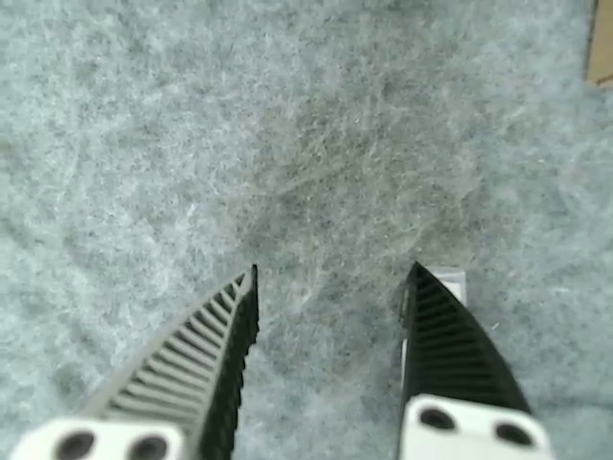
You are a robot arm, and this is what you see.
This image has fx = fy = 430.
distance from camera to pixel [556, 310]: 14.1 centimetres
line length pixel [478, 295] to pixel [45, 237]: 13.9 centimetres
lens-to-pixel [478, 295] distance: 14.0 centimetres
